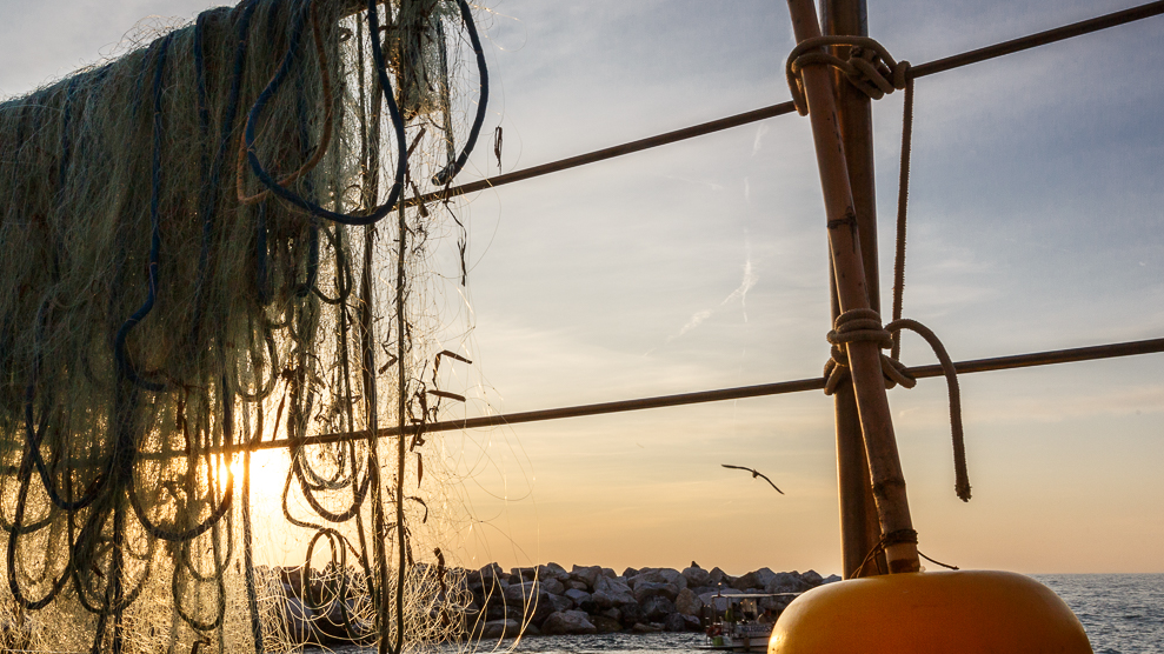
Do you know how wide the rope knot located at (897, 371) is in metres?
0.12m
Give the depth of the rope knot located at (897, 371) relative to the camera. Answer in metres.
1.30m
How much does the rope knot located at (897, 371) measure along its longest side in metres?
0.22m
